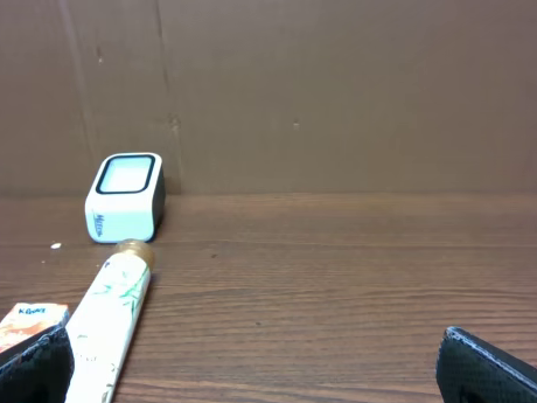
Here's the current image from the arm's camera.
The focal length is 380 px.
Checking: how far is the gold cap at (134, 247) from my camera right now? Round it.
It's 42cm away.
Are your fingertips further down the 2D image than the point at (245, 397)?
No.
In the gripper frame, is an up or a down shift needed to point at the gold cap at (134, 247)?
The gripper should go down.
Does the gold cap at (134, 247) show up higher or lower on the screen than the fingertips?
In the photo, the gold cap at (134, 247) appears higher than the fingertips.
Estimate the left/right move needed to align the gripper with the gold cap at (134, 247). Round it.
13cm left or so.
